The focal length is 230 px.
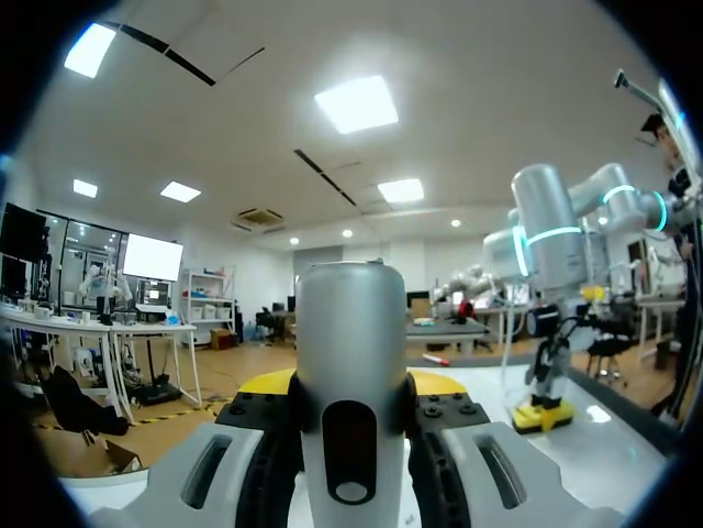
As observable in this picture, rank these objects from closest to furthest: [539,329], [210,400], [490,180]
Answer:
[539,329] < [210,400] < [490,180]

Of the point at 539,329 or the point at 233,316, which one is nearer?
the point at 539,329

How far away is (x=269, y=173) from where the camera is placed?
2.722 meters

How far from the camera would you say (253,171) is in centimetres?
261.1

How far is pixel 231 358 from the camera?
322.9 cm

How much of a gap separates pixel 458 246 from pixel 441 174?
2391 mm

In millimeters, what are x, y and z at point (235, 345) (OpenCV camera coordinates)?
(-2468, 1500, 4112)

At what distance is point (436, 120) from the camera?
6.008 ft

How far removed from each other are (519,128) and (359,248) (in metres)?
4.280

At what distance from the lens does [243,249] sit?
5.008m

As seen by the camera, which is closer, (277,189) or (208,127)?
(208,127)

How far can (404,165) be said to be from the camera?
2.686 metres

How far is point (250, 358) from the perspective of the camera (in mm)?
3427

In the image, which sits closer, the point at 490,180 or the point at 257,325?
the point at 490,180

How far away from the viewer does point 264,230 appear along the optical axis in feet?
15.892

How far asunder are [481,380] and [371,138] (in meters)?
2.397

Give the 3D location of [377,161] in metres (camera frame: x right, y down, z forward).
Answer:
(0.248, -1.355, 2.612)

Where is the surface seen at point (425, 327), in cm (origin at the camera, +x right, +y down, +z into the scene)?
(59.2, 47.5, 191.3)

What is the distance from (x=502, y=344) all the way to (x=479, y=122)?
388.2cm

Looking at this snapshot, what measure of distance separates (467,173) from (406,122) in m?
1.292

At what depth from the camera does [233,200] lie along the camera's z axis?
332.5 cm

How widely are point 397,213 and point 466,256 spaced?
1.924 meters

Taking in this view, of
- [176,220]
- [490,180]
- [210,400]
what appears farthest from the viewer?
[176,220]
